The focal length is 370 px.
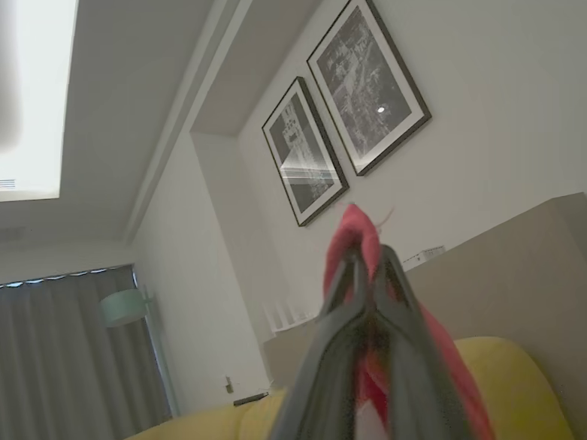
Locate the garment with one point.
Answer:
(355, 228)

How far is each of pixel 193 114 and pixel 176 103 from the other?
0.652 ft

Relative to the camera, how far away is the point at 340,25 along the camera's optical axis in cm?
155.7

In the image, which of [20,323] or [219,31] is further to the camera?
[20,323]

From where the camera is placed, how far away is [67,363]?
123.40 inches

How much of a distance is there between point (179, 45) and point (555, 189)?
6.248 feet

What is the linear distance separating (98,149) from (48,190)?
0.457 m

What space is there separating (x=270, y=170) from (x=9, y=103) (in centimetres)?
126.1

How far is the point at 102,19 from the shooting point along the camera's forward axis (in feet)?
5.923

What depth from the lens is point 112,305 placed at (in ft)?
10.402

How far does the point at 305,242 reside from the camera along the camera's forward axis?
74.69 inches

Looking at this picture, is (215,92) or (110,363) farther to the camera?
(110,363)

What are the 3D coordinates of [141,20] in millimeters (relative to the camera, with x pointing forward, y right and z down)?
(1861, -693, -927)

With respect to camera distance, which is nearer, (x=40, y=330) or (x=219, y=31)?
(x=219, y=31)

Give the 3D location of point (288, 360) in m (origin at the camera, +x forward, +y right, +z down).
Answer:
(1.652, -0.020, 0.625)

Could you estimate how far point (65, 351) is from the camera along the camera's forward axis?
124.63 inches

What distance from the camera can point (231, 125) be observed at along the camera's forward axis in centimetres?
234.6

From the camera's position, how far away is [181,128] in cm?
241.5
